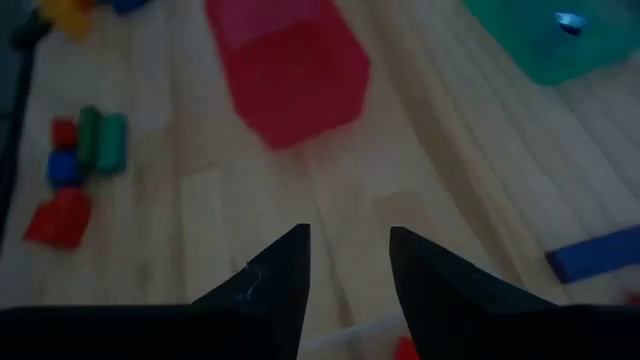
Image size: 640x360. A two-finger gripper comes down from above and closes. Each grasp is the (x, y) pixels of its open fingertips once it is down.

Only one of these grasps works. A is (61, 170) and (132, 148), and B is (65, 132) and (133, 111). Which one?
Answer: A

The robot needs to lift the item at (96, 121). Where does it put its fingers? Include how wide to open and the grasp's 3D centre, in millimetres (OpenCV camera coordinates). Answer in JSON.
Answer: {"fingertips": [[40, 259], [98, 186]], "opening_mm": 86, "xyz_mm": [-260, 40, 331]}

